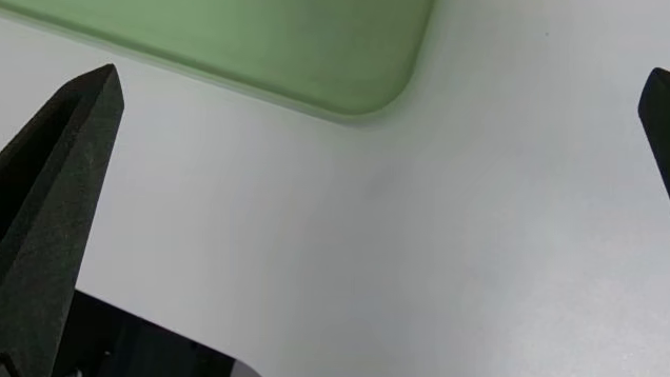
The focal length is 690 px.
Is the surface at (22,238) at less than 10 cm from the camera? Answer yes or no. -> yes
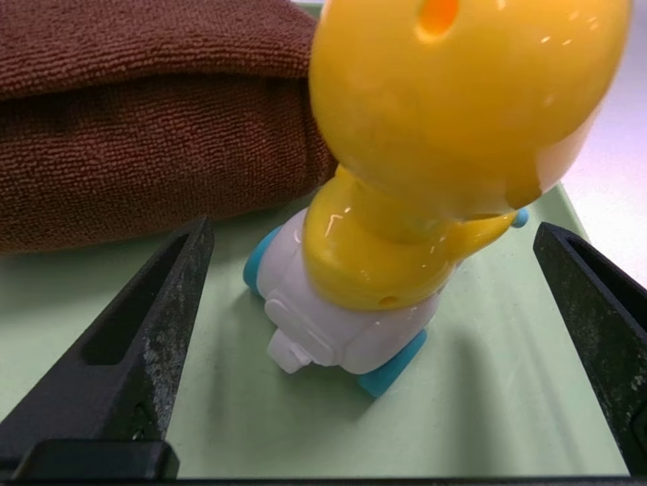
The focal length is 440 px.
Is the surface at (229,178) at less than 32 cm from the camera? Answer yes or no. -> yes
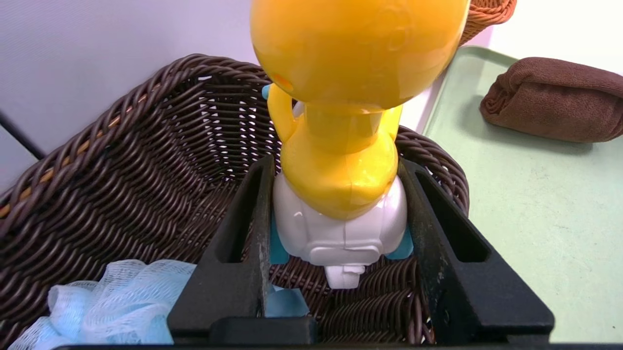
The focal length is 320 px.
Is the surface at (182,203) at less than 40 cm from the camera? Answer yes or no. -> yes
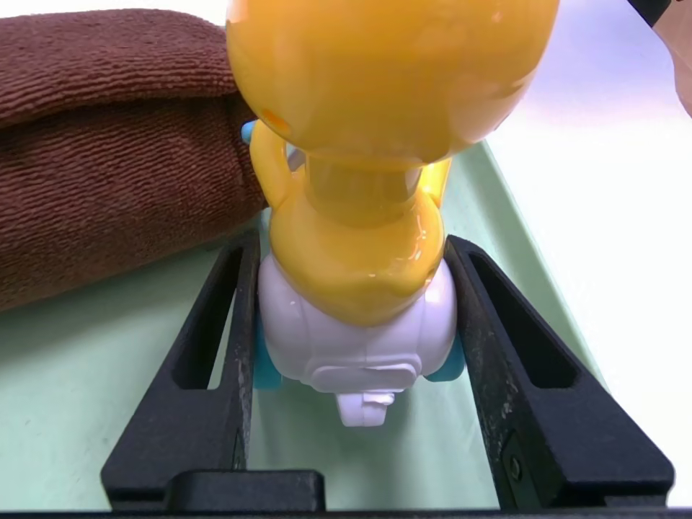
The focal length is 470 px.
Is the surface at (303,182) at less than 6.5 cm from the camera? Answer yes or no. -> no
